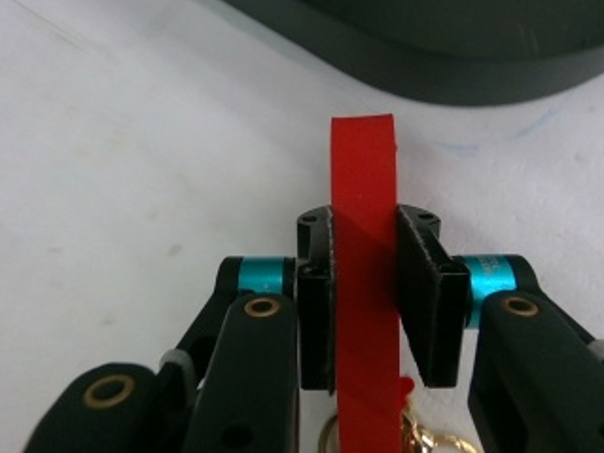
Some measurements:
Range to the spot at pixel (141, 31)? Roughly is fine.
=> Around 160 millimetres.
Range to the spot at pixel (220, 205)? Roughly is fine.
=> Around 143 millimetres.
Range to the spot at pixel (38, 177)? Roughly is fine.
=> Around 159 millimetres.
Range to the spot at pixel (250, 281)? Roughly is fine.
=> Around 82 millimetres.
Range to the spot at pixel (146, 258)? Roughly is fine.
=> Around 145 millimetres.
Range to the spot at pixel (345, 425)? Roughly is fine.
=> Around 94 millimetres.
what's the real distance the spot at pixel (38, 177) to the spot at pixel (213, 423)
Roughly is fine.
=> They're about 149 millimetres apart.
